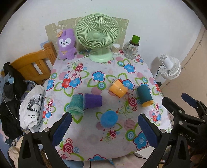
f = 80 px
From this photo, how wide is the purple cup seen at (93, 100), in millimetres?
The purple cup seen at (93, 100): about 78 millimetres.
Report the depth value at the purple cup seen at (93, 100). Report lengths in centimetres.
Somewhere near 32 centimetres.
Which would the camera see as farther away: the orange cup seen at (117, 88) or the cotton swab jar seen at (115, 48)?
The cotton swab jar is further.
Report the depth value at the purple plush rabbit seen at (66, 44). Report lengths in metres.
0.42 metres.
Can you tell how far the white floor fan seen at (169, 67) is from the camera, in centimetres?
Estimated at 59 centimetres.
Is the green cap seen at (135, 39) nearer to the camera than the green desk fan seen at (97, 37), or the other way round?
That would be the green desk fan.
